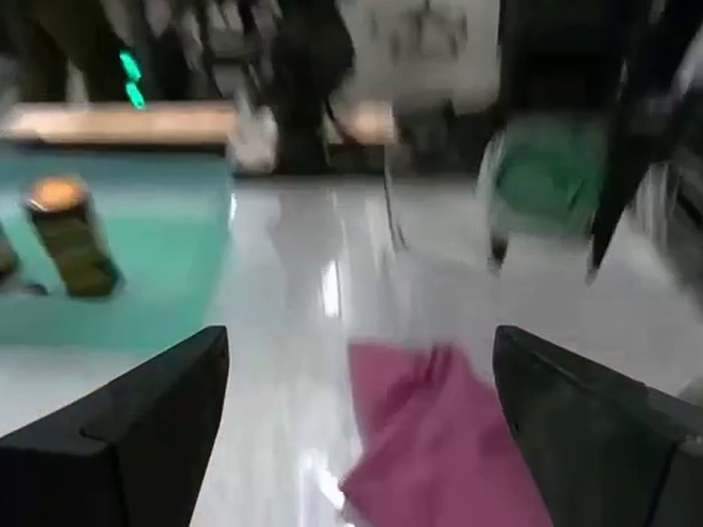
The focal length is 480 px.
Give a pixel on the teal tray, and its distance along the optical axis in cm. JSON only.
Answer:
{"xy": [175, 278], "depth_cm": 43.6}

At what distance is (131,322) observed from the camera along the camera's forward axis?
0.345m

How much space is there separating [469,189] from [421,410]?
1.061 ft

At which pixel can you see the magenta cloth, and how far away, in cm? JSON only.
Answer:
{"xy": [428, 425], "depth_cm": 31.6}

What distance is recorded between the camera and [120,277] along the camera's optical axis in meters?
0.422

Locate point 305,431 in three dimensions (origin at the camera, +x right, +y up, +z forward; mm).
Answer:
(-34, -121, 338)

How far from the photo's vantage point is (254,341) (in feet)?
1.284

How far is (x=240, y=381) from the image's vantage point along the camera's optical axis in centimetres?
36.4

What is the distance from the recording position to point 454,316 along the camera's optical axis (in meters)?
0.427

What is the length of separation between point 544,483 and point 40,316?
1.208 feet

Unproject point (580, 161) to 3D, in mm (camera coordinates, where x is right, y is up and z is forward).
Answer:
(105, 47, 223)

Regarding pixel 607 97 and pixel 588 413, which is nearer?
pixel 588 413

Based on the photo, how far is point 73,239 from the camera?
0.359 m

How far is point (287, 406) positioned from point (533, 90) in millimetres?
264

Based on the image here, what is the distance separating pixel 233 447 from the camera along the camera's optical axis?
1.069 ft

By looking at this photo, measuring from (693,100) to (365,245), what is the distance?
0.985ft

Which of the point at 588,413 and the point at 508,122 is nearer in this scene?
the point at 588,413

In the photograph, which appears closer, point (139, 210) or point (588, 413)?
point (588, 413)

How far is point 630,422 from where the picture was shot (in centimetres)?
6.8
